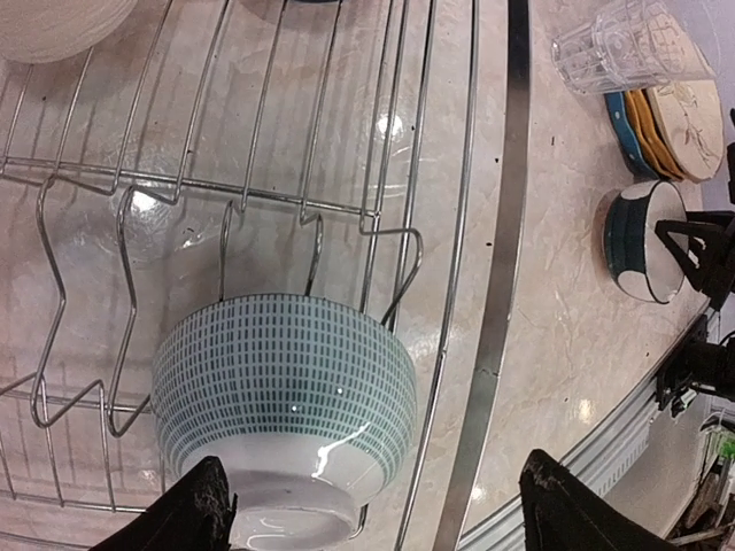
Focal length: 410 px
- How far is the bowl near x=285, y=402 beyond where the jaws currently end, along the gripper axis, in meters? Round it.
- 0.02 meters
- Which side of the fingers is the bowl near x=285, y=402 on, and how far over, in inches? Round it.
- 1 inch to the left
